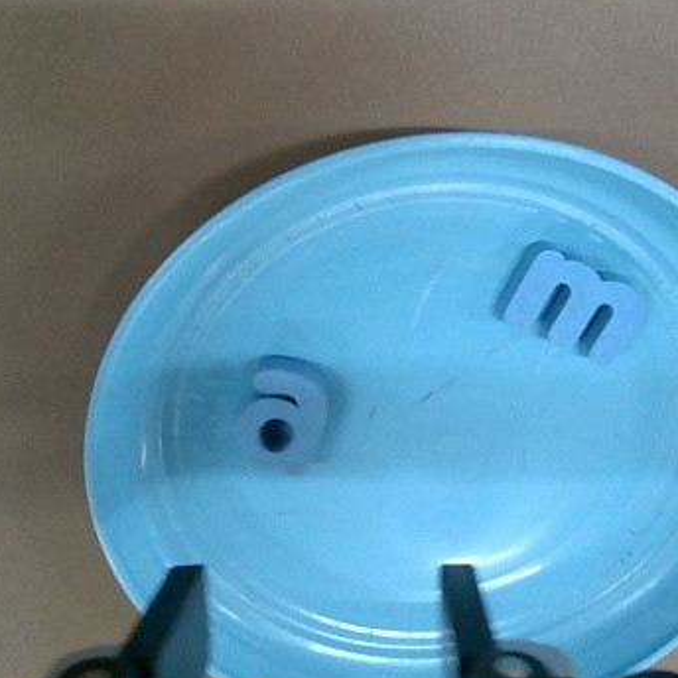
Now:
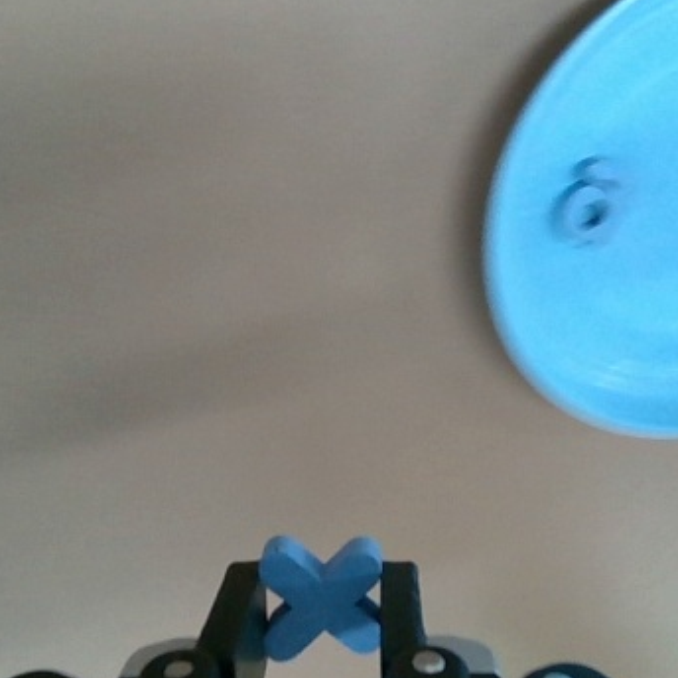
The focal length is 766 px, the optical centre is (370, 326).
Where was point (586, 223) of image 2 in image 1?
[267, 441]
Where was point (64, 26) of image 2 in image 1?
out of view
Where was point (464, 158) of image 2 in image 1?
[106, 306]
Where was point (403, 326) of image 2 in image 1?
[2, 492]
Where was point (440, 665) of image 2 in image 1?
on the gripper
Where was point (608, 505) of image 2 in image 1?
out of view
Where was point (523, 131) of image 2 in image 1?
[147, 301]
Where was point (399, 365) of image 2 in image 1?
out of view
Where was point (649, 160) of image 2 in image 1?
[364, 375]
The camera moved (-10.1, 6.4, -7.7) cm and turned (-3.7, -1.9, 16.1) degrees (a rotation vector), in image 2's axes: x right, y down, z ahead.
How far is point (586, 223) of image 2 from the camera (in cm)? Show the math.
In image 1: (267, 441)
Lens distortion: small
With the camera's turn undone = (267, 441) rotated by (3.7, 1.9, -16.1) degrees = (322, 411)
Shift in x = 322 - 586 = -264 px
Pixels from centre = 322 - 370 = -48 px
Depth = (focal length * move right - pixels from centre * move ahead) / shift = (766 * (-10.1) - (-48) * (-7.7)) / (-264) = (-7736.6 - 369.6) / (-264) = -8106.2 / (-264) = 30.7 cm
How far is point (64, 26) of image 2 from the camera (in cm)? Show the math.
In image 1: out of view, so can't triangulate
Estimated depth: about 24.8 cm
